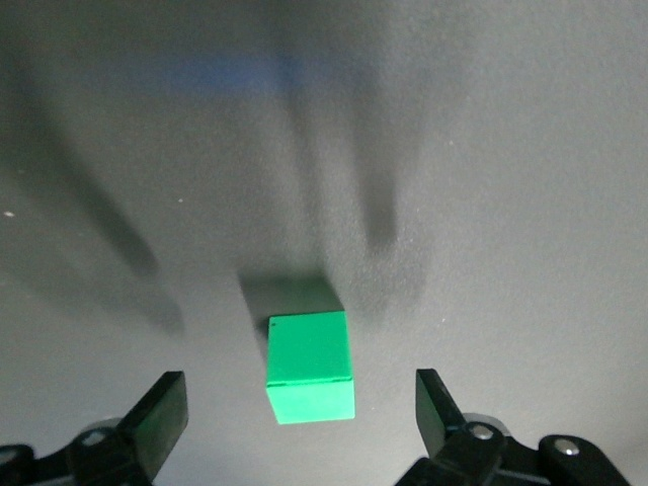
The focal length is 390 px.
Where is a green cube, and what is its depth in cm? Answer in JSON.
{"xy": [309, 385], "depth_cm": 15.4}
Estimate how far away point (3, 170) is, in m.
0.118
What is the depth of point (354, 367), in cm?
21.0
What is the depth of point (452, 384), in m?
0.229
